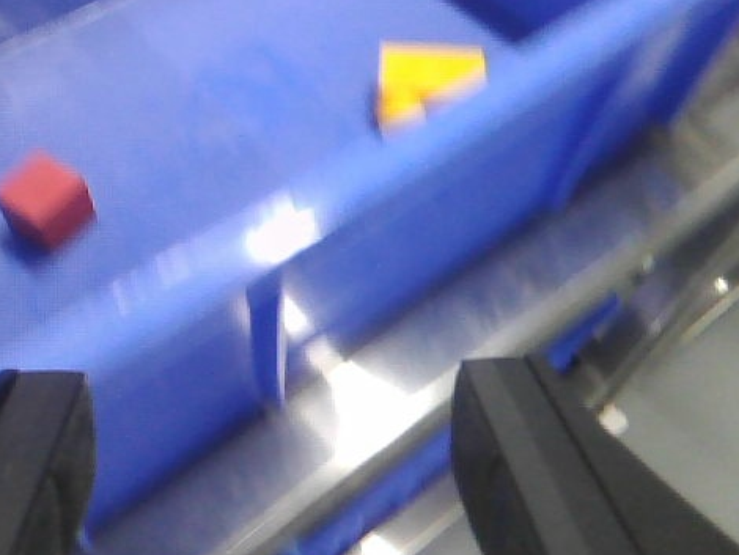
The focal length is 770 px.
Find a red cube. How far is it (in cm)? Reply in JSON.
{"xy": [43, 200], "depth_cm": 40.7}
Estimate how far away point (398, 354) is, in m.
0.38
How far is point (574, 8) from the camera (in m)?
0.48
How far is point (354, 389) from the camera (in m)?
0.37
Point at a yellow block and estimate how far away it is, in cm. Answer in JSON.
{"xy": [425, 79], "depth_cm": 45.9}
